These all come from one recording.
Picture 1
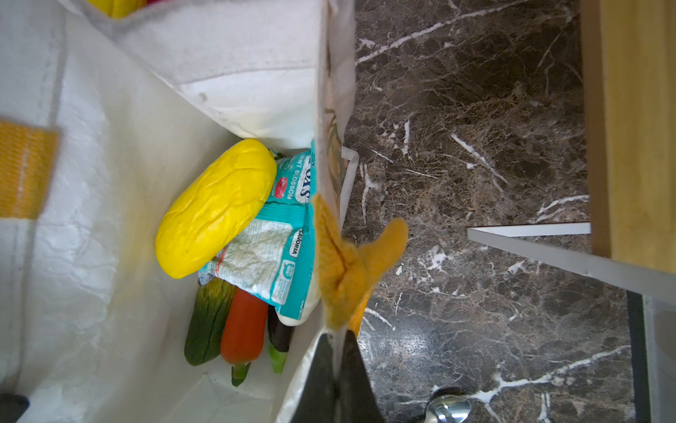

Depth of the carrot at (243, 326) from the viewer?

23.7 cm.

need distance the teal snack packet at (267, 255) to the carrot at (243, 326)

9.4 cm.

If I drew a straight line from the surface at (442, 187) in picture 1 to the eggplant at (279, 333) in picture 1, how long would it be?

24.7 cm.

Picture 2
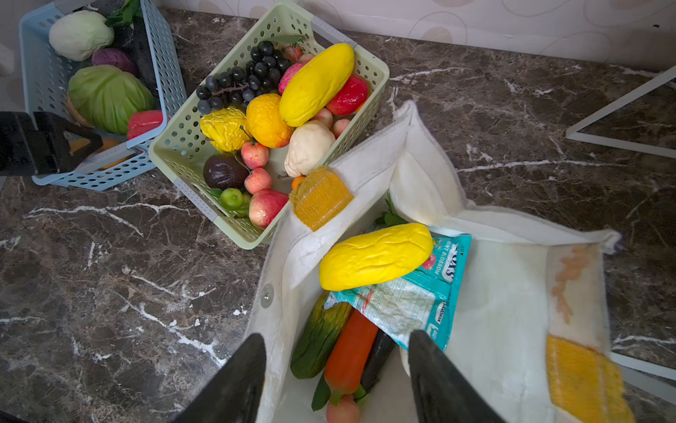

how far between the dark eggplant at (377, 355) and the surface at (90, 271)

47.4 cm.

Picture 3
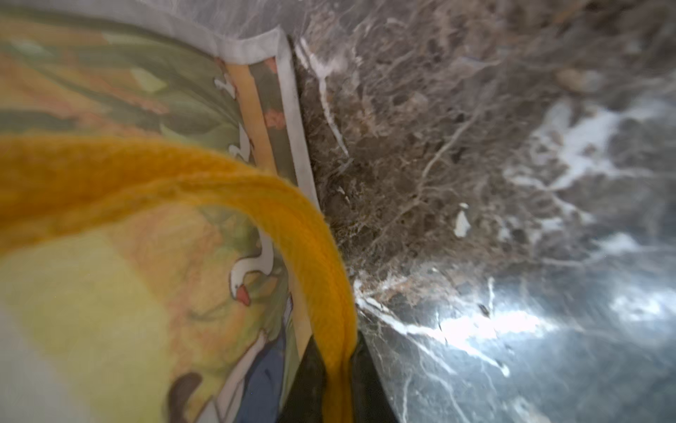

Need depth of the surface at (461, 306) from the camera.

11.6 cm.

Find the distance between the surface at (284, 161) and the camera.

15.6 cm.

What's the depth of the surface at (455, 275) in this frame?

11.5 cm.

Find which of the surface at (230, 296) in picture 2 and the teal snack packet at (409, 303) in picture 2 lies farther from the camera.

The surface at (230, 296) in picture 2.

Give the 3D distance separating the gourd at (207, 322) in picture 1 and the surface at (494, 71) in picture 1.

42.0 cm.

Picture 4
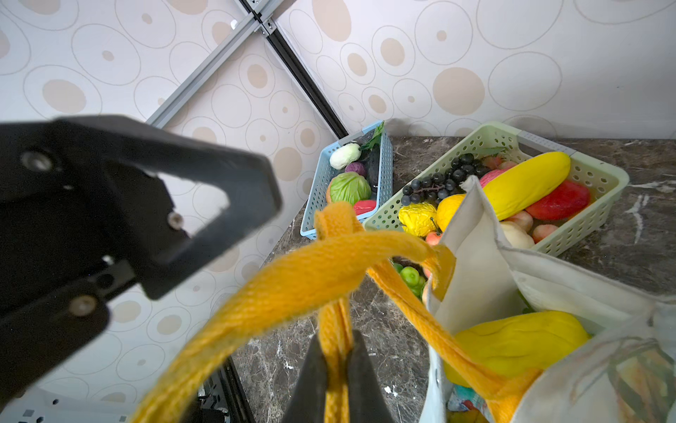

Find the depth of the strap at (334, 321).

7.9 cm.

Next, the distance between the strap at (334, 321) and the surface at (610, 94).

51.4 cm.

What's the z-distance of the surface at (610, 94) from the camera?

34.3 cm.

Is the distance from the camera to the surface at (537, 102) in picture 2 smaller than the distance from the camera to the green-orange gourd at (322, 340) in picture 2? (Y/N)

N.

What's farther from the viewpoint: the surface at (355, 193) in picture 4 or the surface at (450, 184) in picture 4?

The surface at (355, 193) in picture 4.

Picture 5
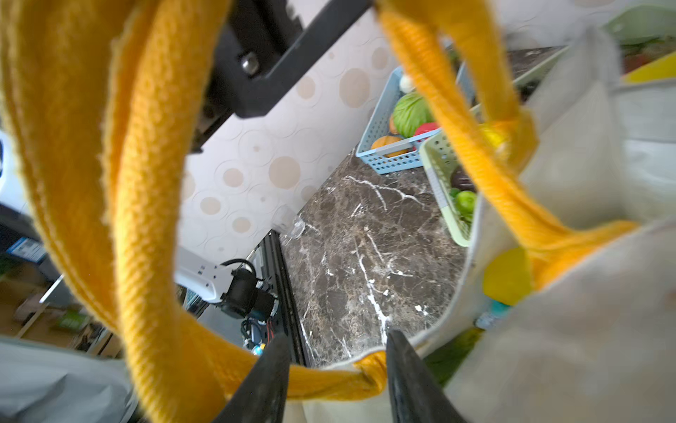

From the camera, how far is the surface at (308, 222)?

69.6 cm.

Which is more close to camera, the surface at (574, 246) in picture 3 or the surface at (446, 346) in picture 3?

The surface at (574, 246) in picture 3.

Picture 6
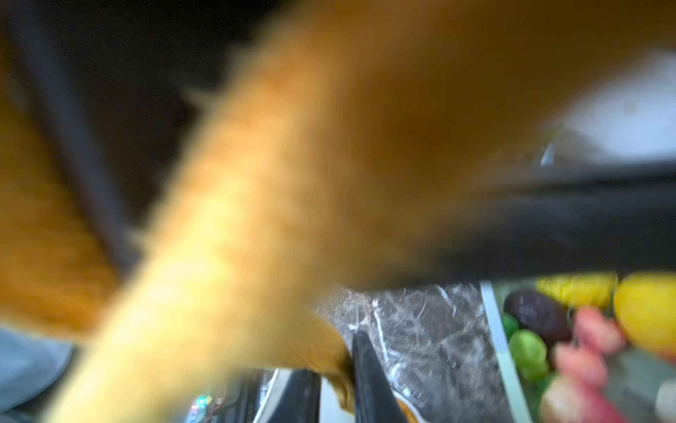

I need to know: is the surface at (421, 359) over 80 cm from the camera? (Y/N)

N.

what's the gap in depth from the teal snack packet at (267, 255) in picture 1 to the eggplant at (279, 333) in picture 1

7.0 cm.

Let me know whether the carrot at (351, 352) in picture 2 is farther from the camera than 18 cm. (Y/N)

Y.

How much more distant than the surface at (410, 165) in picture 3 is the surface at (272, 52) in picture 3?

3.0 cm.

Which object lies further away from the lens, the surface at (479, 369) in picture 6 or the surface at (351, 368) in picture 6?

The surface at (479, 369) in picture 6.

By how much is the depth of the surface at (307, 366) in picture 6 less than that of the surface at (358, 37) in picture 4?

45.9 cm.

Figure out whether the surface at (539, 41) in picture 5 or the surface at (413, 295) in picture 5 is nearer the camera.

The surface at (413, 295) in picture 5.

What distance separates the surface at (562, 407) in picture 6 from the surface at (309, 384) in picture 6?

26.1 cm.

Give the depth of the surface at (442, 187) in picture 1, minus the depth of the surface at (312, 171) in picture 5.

-52.2 cm.

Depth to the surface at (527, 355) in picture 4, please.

19.4 cm.

